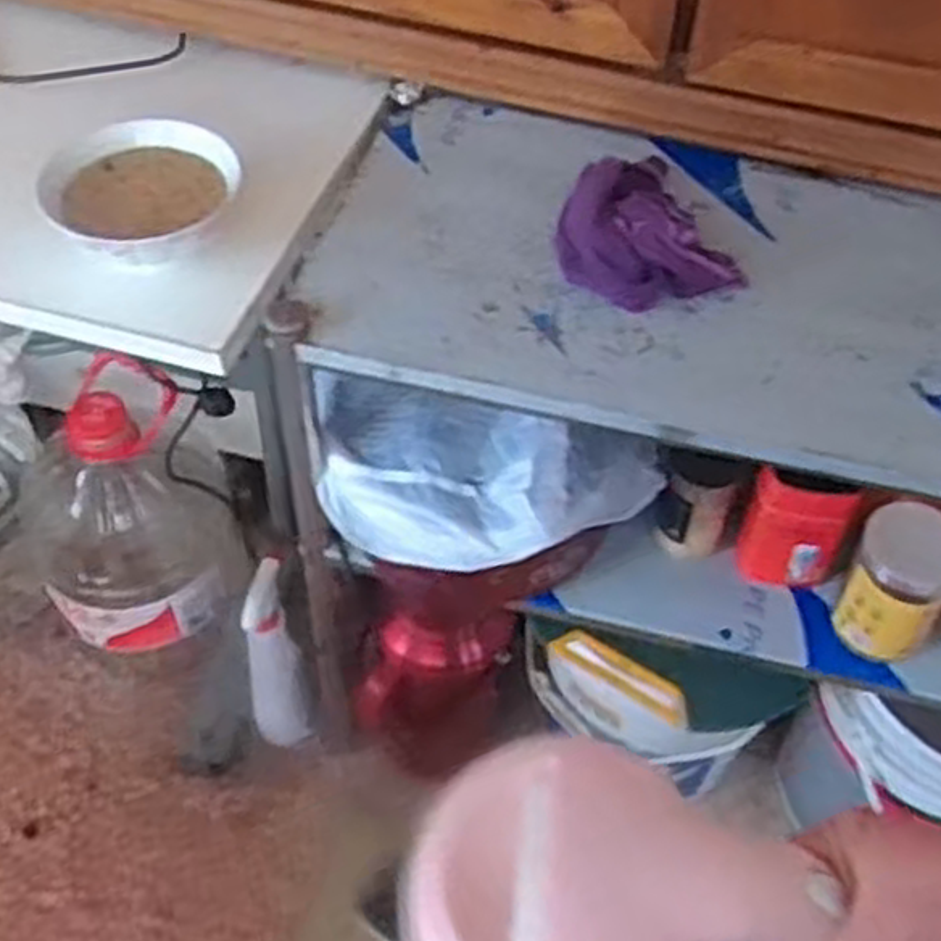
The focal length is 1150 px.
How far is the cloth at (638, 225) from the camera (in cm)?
92.7
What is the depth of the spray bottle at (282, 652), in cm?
129.5
